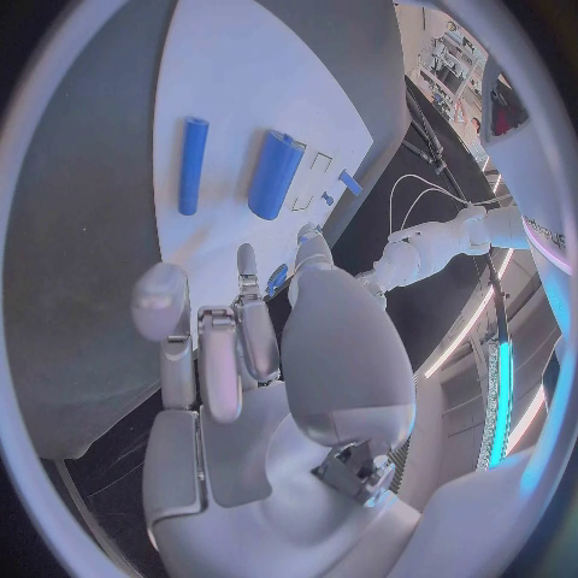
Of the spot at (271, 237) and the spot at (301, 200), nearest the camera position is the spot at (301, 200).
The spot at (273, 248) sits 281 mm from the camera.
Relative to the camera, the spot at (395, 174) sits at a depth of 548 mm.
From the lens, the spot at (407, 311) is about 898 mm away.
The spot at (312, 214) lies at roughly 297 mm from the camera.
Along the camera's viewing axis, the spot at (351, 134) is 194 mm out.
